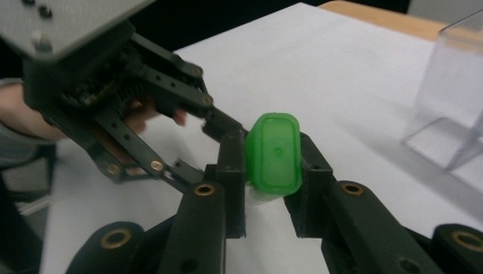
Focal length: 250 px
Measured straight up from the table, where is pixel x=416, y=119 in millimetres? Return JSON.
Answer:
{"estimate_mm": 26}
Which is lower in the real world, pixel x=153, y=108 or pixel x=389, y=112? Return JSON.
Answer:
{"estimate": "pixel x=389, y=112"}
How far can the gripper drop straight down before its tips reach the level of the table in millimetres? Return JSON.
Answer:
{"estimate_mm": 102}
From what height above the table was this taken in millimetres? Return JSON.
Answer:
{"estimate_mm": 186}
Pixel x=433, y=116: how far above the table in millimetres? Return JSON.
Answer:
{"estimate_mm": 38}
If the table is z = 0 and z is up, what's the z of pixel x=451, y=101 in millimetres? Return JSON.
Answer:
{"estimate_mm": 59}
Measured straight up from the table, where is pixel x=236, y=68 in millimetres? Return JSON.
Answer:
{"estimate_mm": 0}
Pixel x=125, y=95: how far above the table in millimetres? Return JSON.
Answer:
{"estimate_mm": 108}
